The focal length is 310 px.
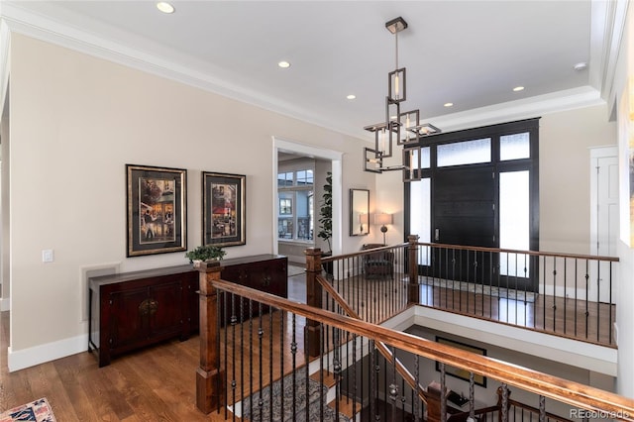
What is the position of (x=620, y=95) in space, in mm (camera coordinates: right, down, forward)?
(3027, -1151, 3041)

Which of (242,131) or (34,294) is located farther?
(242,131)

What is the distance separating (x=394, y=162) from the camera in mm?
7410

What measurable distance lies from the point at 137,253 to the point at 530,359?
6.12m

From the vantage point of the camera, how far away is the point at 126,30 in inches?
128

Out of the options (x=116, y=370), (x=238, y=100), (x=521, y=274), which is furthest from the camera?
(x=521, y=274)

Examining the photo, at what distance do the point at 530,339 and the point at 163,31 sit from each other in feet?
18.8

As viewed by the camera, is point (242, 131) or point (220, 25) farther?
point (242, 131)

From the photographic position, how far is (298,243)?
888cm

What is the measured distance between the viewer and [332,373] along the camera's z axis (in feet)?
10.5

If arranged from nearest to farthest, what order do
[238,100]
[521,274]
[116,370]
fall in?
[116,370] → [238,100] → [521,274]

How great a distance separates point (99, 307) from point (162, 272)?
661 millimetres

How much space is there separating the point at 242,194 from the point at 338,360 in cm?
345

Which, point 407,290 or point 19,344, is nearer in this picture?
point 19,344

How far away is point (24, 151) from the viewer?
290 cm

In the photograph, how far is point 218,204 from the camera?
436cm

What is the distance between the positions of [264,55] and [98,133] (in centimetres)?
209

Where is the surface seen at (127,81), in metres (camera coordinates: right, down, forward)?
(-2.20, -1.50, 3.53)

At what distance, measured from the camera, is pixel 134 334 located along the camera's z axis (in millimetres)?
3156

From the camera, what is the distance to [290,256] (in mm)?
9055

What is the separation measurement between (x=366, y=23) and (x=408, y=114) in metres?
1.02

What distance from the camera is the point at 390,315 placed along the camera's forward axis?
4.50 metres

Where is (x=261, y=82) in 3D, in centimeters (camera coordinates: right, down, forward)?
(-82, -189, 450)
